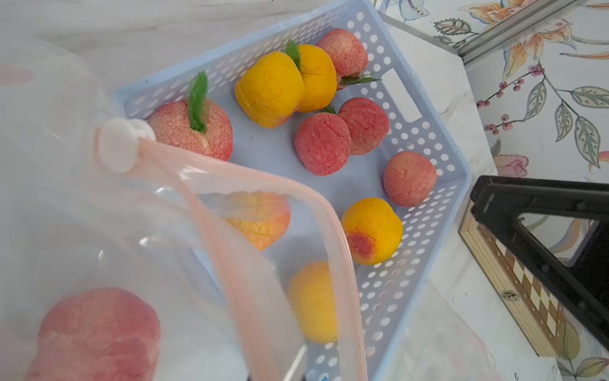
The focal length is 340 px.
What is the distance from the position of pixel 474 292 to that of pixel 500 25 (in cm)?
53.3

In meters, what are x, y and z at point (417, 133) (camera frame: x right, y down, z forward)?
(0.137, -0.067, 0.436)

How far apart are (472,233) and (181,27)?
47.7 centimetres

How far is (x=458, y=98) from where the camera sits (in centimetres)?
68.1

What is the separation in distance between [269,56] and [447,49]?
609mm

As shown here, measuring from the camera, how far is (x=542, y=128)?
2.331 feet

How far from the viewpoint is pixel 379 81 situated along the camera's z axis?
1.377 feet

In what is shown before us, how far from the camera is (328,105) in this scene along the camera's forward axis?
39.0 cm

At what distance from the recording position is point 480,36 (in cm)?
76.7

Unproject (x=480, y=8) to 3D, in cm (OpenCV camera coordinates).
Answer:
(34.3, -33.8, 68.8)

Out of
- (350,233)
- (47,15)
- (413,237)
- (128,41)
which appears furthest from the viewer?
(413,237)

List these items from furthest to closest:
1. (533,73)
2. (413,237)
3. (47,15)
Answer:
(533,73), (413,237), (47,15)

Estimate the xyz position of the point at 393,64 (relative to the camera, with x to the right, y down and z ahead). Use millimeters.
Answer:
(103, -139, 405)

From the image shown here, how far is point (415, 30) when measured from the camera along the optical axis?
0.705 metres

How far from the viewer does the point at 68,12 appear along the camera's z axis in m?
0.256

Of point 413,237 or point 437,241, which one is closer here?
point 437,241

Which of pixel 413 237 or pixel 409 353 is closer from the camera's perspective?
pixel 413 237

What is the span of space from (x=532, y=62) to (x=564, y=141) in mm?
162

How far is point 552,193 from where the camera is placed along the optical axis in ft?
0.611

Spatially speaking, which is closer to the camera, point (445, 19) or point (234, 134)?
point (234, 134)

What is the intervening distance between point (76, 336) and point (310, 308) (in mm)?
164

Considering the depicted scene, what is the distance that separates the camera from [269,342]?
94mm

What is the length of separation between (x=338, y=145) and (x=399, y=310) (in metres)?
0.147
